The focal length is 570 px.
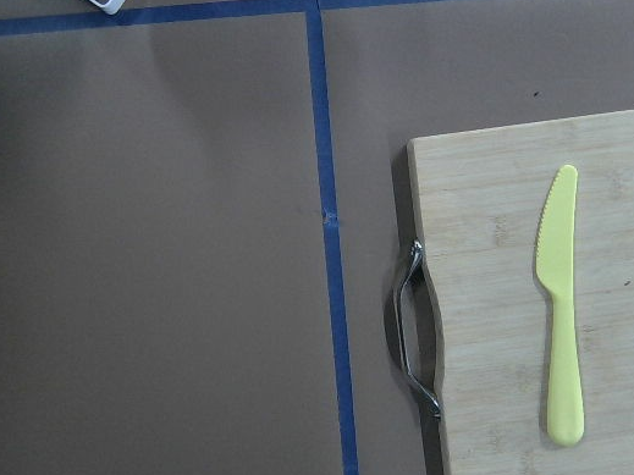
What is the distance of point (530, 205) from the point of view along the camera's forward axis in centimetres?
34.9

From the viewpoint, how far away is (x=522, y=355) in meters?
0.35

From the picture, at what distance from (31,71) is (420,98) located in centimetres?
24.2

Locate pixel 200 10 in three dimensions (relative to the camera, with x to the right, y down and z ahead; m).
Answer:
(-0.072, -0.140, 0.352)

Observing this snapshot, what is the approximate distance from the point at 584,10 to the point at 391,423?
0.29 m

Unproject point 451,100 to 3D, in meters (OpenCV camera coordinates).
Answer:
(0.085, -0.086, 0.358)

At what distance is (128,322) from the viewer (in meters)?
0.36

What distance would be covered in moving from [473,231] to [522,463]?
15.2cm

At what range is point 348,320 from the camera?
0.36 m

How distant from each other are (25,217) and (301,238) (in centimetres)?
17.3

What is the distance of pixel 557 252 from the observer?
0.35m

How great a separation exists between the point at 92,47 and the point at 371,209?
200mm

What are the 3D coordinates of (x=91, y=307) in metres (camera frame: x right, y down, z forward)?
(-0.143, 0.044, 0.360)

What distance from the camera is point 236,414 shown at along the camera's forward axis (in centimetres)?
36.6

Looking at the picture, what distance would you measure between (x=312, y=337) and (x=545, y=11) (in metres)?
0.25

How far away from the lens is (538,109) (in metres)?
0.36

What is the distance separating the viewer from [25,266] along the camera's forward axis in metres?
0.36

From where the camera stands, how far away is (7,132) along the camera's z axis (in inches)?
13.88
